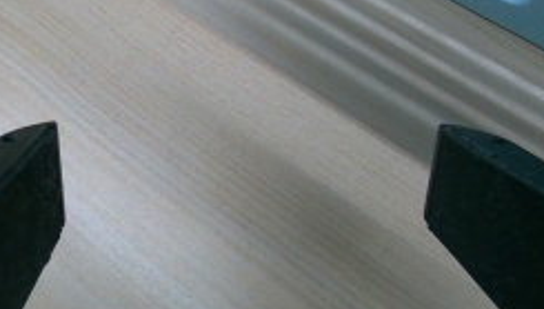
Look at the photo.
camera to point (x=98, y=81) distance pls
Answer in a sentence.
=> Its depth is about 15.7 centimetres.
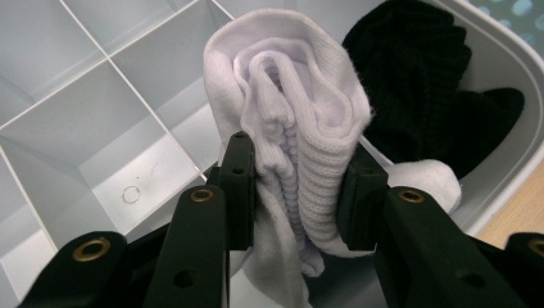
camera to point (x=422, y=89) distance pls
Answer in a sentence.
=> Its depth is about 10.4 centimetres.
